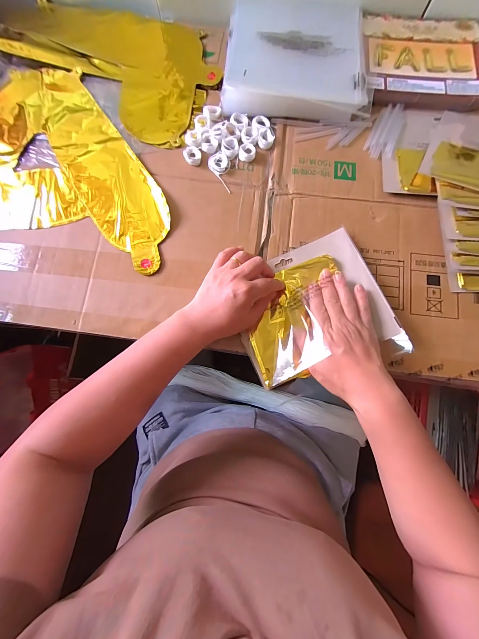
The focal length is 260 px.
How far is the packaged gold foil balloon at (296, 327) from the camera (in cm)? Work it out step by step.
Opposite edges: (246, 351), (381, 290)
Physical span ~ 19.8 cm
Apparent span = sqrt((381 - 246)**2 + (351 - 290)**2) = 148 px
Distance from the camera = focal length * physical span / apparent span = 260 * 19.8 / 148 = 34.8 cm
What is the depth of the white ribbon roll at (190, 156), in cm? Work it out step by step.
Opposite edges: (192, 145), (192, 166)
Physical span ~ 3.1 cm
Apparent span = 166 - 145 = 21 px
Distance from the camera = focal length * physical span / apparent span = 260 * 3.1 / 21 = 38.4 cm
